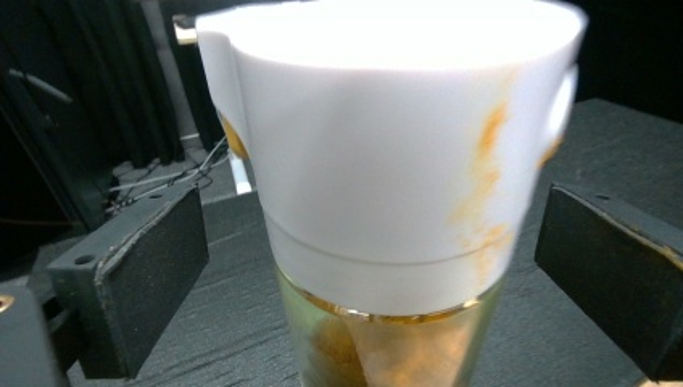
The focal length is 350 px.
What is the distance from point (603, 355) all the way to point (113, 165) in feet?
6.70

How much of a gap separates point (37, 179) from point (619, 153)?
1634mm

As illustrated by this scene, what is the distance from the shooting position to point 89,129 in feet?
5.18

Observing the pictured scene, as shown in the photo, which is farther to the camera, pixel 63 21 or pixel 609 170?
pixel 63 21

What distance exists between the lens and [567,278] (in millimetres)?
88

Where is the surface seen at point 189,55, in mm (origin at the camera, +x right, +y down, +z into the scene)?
(-697, -631, 1590)

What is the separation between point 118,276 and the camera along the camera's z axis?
0.06m

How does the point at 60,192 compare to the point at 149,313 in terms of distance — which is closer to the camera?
the point at 149,313

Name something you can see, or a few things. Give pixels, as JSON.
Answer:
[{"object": "jar", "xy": [387, 162]}]

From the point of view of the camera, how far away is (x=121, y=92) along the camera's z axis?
1643mm

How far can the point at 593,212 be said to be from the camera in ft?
0.25

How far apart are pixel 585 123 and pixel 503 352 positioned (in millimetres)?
621

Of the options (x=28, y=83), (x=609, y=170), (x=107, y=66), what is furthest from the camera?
(x=107, y=66)

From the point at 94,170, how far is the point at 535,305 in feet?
5.64

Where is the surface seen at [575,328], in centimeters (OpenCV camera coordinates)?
(23.9, 13.7, 35.3)

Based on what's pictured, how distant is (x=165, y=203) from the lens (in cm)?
7.8

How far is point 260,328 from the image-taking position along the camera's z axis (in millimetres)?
373

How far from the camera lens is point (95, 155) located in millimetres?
1565
